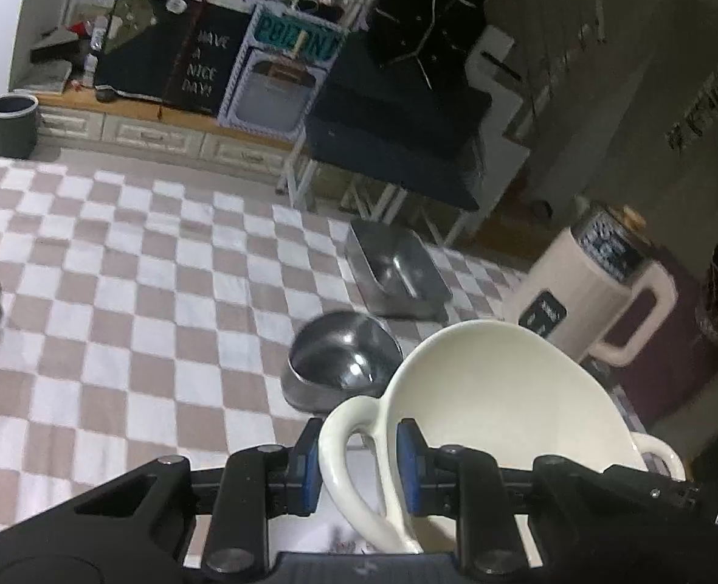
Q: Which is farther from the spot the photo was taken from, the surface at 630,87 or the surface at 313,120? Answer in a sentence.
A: Looking at the surface at 630,87 and the surface at 313,120, the one further back is the surface at 630,87.
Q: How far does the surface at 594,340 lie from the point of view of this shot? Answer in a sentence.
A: Measured from the camera, the surface at 594,340 is 0.57 m away.
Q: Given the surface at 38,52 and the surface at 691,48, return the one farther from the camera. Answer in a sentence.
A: Of the pair the surface at 38,52 and the surface at 691,48, the one farther out is the surface at 691,48.
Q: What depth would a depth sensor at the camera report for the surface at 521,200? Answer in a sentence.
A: Seen from the camera, the surface at 521,200 lies at a depth of 2.96 m.
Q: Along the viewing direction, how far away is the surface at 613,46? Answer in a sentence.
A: Looking through the camera, the surface at 613,46 is about 2.09 m away.
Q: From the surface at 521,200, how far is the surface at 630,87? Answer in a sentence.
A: A straight line from the surface at 521,200 to the surface at 630,87 would be 1.13 m long.
